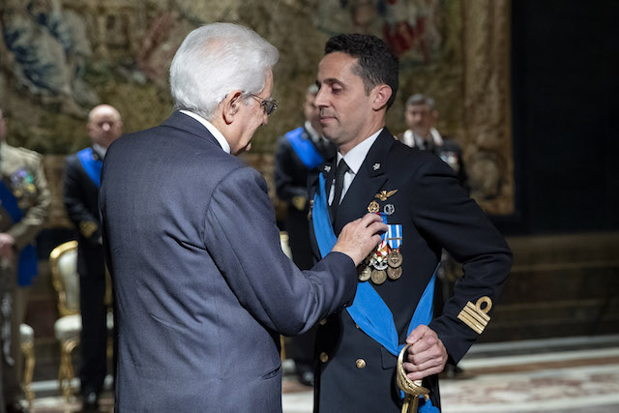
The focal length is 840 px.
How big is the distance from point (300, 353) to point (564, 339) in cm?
254

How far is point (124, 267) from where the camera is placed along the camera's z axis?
5.64 ft

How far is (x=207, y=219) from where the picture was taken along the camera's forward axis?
5.32 feet

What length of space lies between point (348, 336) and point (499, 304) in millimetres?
5176

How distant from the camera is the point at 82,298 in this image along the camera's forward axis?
201 inches

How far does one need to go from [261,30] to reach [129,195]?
5000mm

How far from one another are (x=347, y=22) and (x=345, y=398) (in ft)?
16.6

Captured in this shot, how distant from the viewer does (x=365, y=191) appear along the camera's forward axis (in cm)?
214

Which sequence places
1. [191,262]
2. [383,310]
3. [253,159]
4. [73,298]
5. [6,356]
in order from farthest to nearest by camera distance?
[253,159]
[73,298]
[6,356]
[383,310]
[191,262]

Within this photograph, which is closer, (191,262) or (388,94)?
(191,262)

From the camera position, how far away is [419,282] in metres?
2.09

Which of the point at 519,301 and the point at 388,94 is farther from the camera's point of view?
the point at 519,301

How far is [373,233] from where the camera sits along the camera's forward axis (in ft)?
6.15

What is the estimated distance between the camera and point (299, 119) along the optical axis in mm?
6582

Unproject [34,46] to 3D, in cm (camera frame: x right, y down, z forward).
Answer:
(-197, -114, 599)

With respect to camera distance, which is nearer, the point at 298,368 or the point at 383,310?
the point at 383,310

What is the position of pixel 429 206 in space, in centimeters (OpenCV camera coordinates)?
(29, 0, 204)

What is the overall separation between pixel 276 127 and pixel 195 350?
497 cm

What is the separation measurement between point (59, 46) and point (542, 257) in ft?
14.0

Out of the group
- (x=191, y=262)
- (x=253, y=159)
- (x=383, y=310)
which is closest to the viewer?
(x=191, y=262)

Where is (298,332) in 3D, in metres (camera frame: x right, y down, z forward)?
(-0.02, 0.25, 1.69)

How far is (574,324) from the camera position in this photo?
719cm

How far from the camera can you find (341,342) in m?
2.10
